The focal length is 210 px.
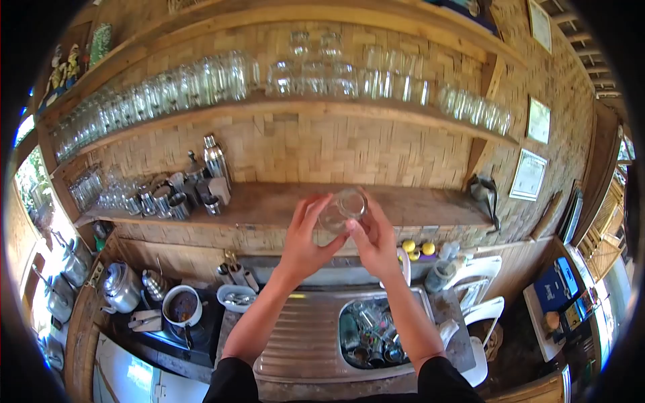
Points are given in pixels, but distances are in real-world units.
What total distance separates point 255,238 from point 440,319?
848mm

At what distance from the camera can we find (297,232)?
0.329 metres

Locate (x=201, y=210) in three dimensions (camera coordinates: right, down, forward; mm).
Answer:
(-382, -1, 560)

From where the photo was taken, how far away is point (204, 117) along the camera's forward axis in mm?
535

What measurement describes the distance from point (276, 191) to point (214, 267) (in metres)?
0.554

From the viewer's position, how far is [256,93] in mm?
451

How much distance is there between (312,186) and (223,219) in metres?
0.301

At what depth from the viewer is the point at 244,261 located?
0.827m

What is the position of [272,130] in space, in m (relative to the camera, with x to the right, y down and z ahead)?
(-0.162, -0.247, 0.589)

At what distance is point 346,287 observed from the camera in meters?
0.863

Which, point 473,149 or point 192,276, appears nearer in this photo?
point 473,149

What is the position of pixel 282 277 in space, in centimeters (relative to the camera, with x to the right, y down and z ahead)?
(-6.9, 11.0, 32.5)

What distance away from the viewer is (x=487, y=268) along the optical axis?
0.898 metres

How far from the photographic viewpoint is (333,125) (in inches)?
23.27

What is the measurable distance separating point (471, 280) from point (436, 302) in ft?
1.415

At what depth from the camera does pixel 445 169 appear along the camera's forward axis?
0.664 metres

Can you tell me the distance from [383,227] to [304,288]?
0.641m

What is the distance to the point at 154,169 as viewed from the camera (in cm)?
60.0

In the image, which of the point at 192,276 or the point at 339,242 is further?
the point at 192,276

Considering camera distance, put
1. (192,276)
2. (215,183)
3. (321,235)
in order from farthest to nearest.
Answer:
(192,276)
(215,183)
(321,235)

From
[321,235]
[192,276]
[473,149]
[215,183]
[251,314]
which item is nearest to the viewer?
[251,314]

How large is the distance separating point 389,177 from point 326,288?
530 millimetres

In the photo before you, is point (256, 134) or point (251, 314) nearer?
point (251, 314)
